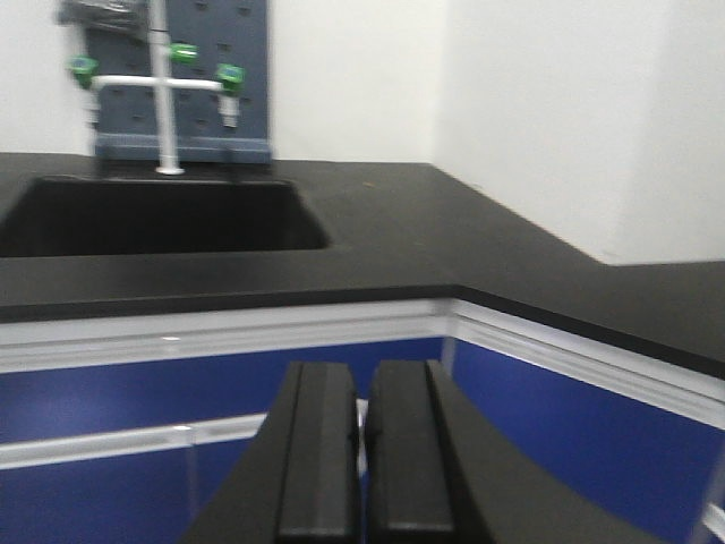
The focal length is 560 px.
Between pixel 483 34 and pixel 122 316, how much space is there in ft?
3.204

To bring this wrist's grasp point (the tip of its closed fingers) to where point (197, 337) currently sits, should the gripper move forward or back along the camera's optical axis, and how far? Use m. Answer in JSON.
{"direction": "forward", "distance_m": 0.616}

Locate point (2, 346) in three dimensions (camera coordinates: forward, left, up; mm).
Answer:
(675, 432, -110)

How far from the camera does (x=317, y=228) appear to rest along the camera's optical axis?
995mm

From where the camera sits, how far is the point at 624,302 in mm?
791

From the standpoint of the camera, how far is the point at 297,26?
134.9 cm

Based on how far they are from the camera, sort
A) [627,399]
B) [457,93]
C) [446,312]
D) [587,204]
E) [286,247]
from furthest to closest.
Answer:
[457,93] → [286,247] → [587,204] → [446,312] → [627,399]

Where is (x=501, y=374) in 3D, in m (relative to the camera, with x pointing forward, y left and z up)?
(0.814, -0.199, -0.174)

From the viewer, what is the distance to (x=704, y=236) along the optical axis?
36.59 inches

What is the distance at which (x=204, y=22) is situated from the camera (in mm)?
1266

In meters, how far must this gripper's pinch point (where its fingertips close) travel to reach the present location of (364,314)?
0.674

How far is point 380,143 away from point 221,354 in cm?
90.5

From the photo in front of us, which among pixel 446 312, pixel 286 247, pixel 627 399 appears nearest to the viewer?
pixel 627 399

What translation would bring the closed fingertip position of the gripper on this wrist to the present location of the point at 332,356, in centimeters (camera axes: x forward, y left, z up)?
(66.9, 4.4, -11.4)

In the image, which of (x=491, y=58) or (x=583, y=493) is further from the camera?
(x=491, y=58)

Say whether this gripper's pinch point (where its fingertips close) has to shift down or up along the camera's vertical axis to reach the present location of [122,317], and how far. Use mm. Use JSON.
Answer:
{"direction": "down", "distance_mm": 49}

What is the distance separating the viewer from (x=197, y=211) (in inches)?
46.85

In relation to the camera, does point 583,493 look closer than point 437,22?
Yes

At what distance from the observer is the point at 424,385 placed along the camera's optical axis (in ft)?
0.343

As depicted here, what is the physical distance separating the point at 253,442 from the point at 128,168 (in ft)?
4.116

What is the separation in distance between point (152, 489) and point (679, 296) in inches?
31.47

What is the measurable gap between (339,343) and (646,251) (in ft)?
1.717

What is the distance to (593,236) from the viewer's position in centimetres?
95.3

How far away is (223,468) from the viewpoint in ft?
2.649

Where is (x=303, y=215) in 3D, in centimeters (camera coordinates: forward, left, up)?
(109.2, 11.8, 7.5)

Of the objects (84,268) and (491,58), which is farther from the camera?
(491,58)

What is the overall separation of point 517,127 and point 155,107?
2.635 ft
